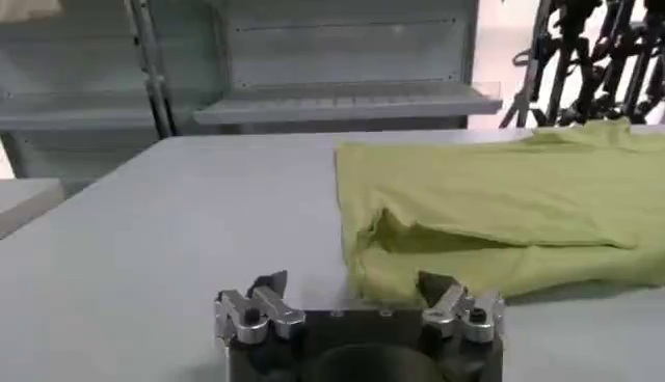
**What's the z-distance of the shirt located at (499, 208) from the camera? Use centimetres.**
roughly 31.2cm

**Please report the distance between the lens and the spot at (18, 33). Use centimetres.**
roughly 127.0cm

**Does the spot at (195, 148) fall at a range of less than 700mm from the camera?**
yes

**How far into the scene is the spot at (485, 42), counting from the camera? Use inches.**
roughly 49.7in

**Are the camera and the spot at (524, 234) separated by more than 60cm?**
no

